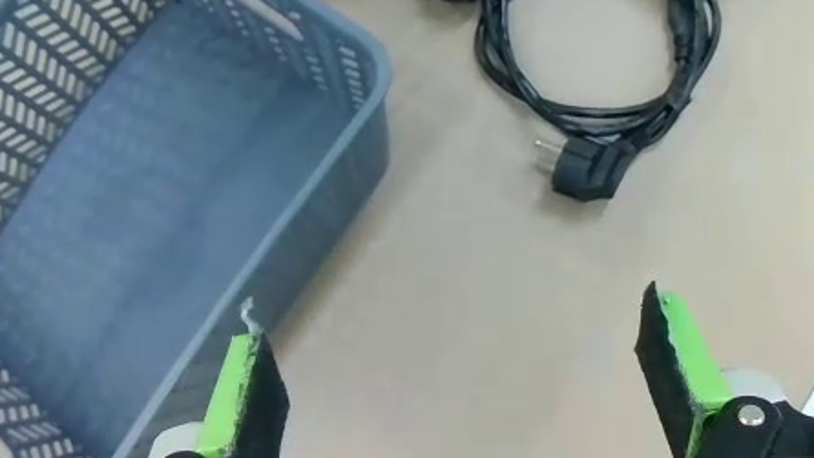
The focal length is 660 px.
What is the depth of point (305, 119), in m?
0.407
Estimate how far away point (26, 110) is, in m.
0.355
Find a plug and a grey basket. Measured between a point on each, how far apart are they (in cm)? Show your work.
Plug: at (584, 166), depth ≈ 37.2 cm
Grey basket: at (150, 148), depth ≈ 40.0 cm
Difference in the image plane ≈ 27.5 cm
Depth difference = 40.0 - 37.2 = 2.8 cm
Straight-line distance = sqrt(difference in the image plane^2 + depth difference^2) = sqrt(27.5^2 + 2.8^2) = 27.6 cm
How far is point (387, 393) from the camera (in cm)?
36.9
